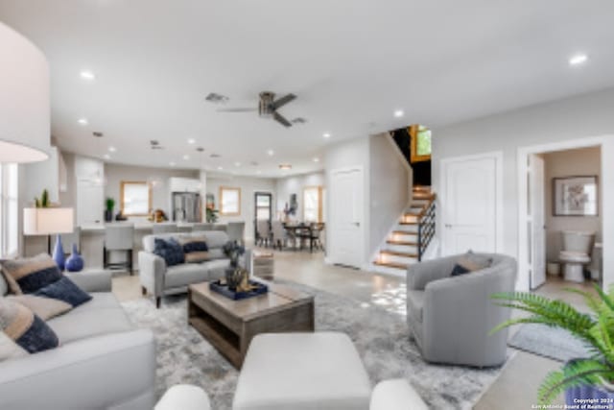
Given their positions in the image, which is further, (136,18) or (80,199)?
(80,199)

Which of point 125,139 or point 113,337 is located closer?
point 113,337

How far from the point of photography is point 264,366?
1.58 meters

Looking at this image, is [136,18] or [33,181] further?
[33,181]

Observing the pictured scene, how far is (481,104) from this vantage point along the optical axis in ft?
14.1

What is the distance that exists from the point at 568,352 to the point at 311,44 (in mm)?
3524

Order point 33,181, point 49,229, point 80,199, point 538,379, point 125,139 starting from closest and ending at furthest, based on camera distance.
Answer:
1. point 538,379
2. point 49,229
3. point 33,181
4. point 125,139
5. point 80,199

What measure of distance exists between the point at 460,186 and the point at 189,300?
4.60 meters

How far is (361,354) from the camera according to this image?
257 centimetres

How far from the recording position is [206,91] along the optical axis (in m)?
3.78

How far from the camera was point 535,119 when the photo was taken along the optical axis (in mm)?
4363

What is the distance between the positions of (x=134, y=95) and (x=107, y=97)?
377 millimetres

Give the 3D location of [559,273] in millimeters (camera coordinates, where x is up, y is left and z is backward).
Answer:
(-1266, -4697, -5562)

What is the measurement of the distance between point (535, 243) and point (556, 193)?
1.62 meters

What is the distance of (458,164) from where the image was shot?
5.24m

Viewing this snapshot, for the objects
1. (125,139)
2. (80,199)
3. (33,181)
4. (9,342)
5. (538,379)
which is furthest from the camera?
(80,199)

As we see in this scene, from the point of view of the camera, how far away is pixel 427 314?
2.36 metres

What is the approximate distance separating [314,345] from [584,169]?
6.21 meters

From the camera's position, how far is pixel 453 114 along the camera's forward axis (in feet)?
15.6

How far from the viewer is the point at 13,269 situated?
232 cm

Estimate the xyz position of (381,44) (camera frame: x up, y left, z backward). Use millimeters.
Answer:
(1454, -675, -2717)

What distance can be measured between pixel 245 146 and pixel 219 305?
491 centimetres

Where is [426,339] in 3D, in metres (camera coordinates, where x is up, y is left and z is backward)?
(-1.07, -0.95, -2.38)
